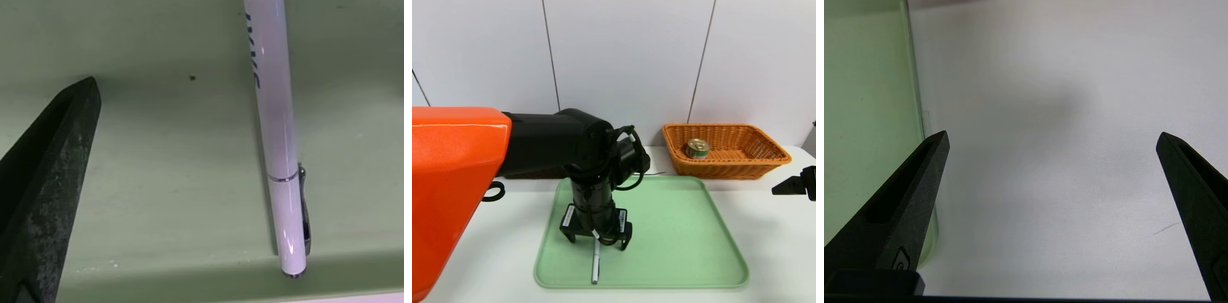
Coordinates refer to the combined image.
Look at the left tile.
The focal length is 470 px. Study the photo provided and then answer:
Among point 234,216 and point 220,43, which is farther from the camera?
point 234,216

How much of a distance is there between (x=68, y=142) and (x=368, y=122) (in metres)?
0.081

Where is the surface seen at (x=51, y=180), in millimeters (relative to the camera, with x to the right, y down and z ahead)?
(-28, 5, 92)

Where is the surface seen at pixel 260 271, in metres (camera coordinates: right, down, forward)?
(0.022, 0.043, 0.172)

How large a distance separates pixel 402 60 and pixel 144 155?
78mm

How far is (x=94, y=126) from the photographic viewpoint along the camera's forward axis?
0.408ft

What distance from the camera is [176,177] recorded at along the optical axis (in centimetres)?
14.8

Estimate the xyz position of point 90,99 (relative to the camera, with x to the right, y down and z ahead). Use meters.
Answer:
(-0.028, -0.013, 0.120)

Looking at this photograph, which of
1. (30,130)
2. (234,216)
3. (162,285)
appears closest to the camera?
(30,130)

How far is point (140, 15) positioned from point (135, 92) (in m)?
0.023

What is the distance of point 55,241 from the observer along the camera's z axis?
9.5 cm

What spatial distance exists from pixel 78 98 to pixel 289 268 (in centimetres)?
9.3

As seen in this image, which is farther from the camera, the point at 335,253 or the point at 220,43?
the point at 335,253

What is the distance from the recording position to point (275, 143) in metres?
0.129

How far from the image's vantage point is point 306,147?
0.452ft

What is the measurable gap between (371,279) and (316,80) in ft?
0.271

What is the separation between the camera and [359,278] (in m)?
0.166

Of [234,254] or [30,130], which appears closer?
[30,130]

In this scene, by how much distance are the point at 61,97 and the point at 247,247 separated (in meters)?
0.087

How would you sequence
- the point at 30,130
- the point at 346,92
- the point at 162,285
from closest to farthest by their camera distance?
the point at 30,130, the point at 346,92, the point at 162,285

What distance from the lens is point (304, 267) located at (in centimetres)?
16.4

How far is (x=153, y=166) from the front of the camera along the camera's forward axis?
14.6 centimetres

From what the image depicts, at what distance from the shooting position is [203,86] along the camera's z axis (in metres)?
0.126
